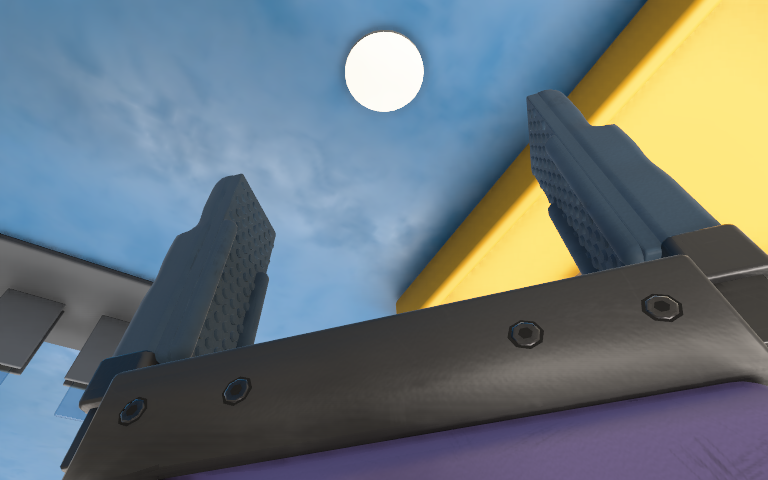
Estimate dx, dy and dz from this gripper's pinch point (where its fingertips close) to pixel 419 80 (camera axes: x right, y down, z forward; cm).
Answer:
(1.7, -5.8, 7.5)

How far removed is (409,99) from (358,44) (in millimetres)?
38

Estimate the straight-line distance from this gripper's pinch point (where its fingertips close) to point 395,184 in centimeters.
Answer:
11.9

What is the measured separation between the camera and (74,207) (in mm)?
273

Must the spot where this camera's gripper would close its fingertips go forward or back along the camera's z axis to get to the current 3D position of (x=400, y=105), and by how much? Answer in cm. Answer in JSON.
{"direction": "forward", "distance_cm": 8.3}

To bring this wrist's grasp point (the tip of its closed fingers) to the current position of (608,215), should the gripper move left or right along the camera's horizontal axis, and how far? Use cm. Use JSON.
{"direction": "right", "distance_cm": 4.3}

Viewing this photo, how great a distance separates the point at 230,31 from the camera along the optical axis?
213 millimetres

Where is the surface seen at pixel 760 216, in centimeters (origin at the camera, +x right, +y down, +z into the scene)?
(23.7, -1.5, 27.7)

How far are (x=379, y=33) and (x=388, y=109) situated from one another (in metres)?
0.038

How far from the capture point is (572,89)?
237 millimetres

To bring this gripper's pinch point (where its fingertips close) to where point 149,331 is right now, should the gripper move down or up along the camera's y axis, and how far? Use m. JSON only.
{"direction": "down", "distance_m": 0.044}

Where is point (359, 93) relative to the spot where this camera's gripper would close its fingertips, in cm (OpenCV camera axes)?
(-1.4, -5.3, 7.8)

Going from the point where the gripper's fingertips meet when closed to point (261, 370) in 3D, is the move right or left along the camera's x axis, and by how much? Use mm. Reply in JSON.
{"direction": "left", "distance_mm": 21}

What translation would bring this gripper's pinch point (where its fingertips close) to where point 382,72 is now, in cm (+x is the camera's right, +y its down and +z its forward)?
(-0.2, -6.1, 7.2)

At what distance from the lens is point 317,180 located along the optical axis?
0.267 meters

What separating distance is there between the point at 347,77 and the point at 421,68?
0.124 ft

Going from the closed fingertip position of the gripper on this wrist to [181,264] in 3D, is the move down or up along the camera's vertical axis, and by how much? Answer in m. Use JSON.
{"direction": "down", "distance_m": 0.030}

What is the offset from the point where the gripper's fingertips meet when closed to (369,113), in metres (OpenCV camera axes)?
(-0.010, -0.046, 0.089)

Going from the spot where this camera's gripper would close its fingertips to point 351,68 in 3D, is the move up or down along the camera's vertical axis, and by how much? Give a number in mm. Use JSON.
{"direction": "up", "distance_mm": 63}

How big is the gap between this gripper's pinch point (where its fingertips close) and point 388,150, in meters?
0.108
